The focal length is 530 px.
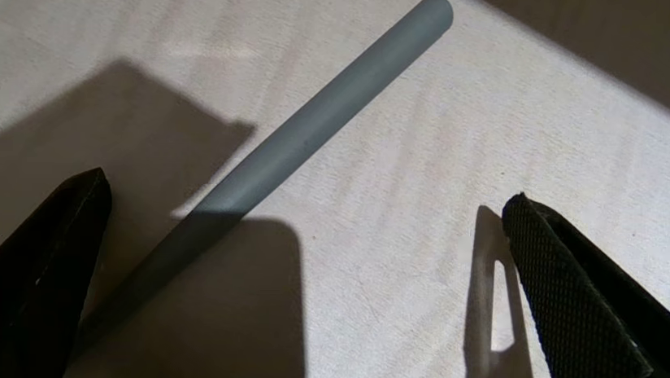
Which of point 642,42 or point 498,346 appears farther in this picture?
point 642,42

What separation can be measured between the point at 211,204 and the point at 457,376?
0.069 m

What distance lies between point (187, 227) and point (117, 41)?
0.055 metres

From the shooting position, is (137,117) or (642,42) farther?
(642,42)

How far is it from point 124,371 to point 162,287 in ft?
0.065

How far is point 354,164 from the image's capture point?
0.432 feet

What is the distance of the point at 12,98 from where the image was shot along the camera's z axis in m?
0.122

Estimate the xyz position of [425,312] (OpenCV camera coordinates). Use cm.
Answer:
(2.0, 2.9, 12.5)

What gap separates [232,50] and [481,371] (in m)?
0.100

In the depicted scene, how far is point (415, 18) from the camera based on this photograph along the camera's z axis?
0.472 ft

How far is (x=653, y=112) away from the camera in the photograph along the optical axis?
0.510 feet

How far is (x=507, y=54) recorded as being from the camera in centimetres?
15.2

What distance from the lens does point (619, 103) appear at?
0.507ft

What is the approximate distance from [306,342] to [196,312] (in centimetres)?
2.5

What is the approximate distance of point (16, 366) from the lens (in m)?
0.069

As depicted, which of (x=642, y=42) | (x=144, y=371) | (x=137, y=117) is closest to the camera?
(x=144, y=371)

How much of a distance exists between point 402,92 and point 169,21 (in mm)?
64

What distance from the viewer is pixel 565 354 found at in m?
0.099

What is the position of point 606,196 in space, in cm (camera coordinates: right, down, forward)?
(6.9, 0.2, 14.6)

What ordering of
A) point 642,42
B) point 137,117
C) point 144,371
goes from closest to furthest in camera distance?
1. point 144,371
2. point 137,117
3. point 642,42

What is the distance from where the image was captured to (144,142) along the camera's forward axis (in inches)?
4.85

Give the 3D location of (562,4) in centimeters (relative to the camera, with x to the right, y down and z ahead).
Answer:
(6.2, -5.2, 16.0)
